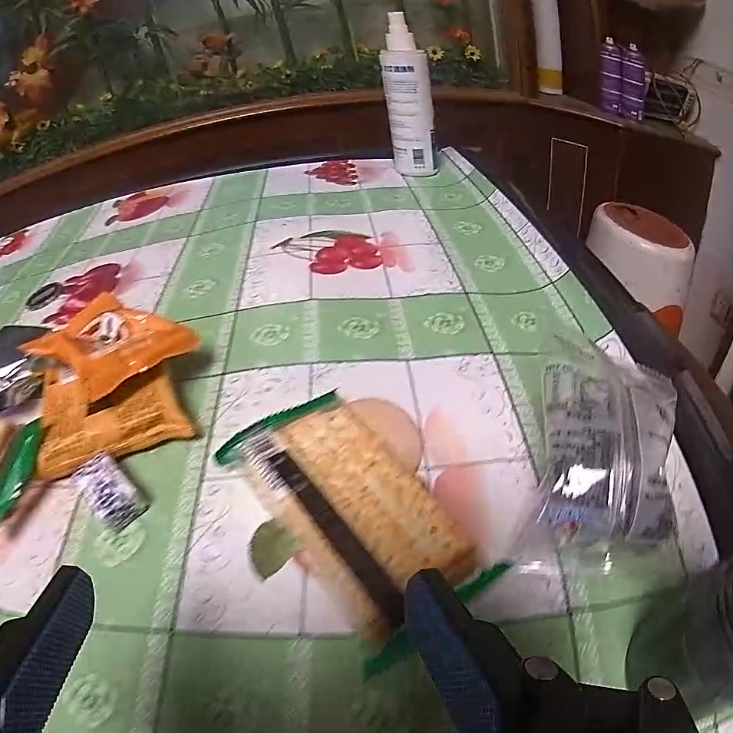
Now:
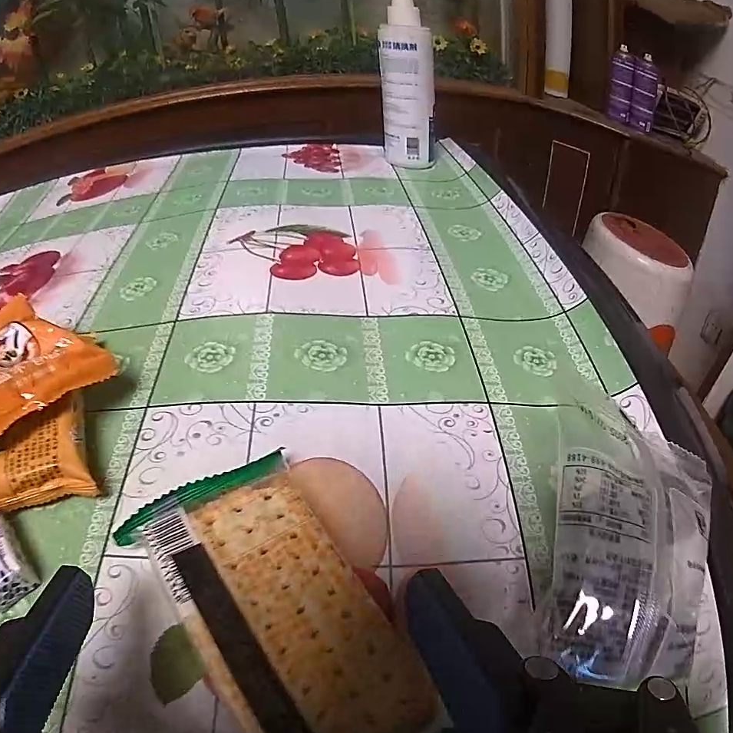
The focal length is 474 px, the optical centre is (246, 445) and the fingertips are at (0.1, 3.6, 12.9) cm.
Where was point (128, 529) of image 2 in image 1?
[227, 449]
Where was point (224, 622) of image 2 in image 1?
[311, 498]
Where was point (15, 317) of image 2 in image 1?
[105, 309]
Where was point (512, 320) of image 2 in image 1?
[509, 293]
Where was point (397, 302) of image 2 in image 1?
[415, 285]
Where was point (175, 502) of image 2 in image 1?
[262, 427]
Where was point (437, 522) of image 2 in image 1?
[461, 436]
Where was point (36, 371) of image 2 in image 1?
[137, 344]
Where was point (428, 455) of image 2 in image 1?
[449, 391]
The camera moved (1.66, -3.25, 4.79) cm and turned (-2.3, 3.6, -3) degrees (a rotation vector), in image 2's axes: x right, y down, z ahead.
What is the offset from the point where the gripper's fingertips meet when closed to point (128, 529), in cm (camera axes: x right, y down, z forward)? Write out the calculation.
Match in image 1: (227, 449)
Lens distortion: small
With the camera's turn undone = (227, 449) rotated by (2.3, -3.6, 3) degrees = (197, 428)
Parallax in y = 428 − 529 = -101 px
Pixels from centre = 428 − 445 = -17 px
Depth = (focal length × move down − pixels from centre × move ahead) ÷ parallax = (474 × (-3.25) − (-17) × 4.79) ÷ (-101) = (-1540.5 − (-81.43)) ÷ (-101) = -1459.07 ÷ (-101) = 14.4 cm
Right of the camera = (x − centre x) × depth ÷ focal length = (128 − 246) × 14.4 ÷ 474 = -3.6 cm
Down from the camera = (y − centre y) × depth ÷ focal length = (529 − 445) × 14.4 ÷ 474 = 2.6 cm
From the fingertips = (right, down, depth) − fingertips = (-3.6, 2.6, 14.4) − (0.1, 3.6, 12.9) = (-3.7, -1.0, 1.5) cm
Is that point where the fingertips would close? no
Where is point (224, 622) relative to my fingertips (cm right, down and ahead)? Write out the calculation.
Match in image 1: (311, 498)
Lens distortion: small
With the camera's turn undone = (311, 498) rotated by (2.3, -3.6, 3) degrees = (278, 481)
Parallax in y = 481 − 622 = -141 px
Pixels from centre = 481 − 445 = 36 px
Depth = (focal length × move down − pixels from centre × move ahead) ÷ parallax = (474 × (-3.25) − 36 × 4.79) ÷ (-141) = (-1540.5 − 172.44) ÷ (-141) = -1712.94 ÷ (-141) = 12.1 cm
Right of the camera ≈ -0.6 cm
Down from the camera ≈ 4.8 cm
From the fingertips = (right, down, depth) − fingertips = (-0.6, 4.8, 12.1) − (0.1, 3.6, 12.9) = (-0.7, 1.2, -0.8) cm
Is that point where the fingertips would close? yes
